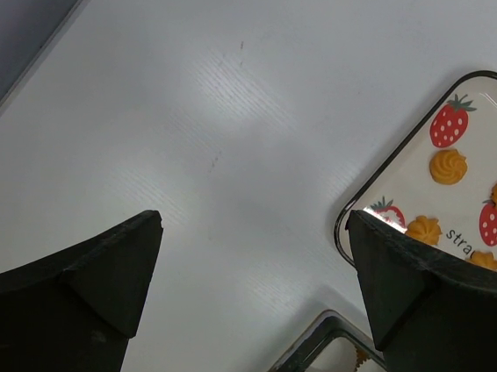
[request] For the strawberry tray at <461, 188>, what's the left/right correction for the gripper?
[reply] Right 233 millimeters.
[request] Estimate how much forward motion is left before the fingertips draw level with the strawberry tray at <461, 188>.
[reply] 161 millimeters.
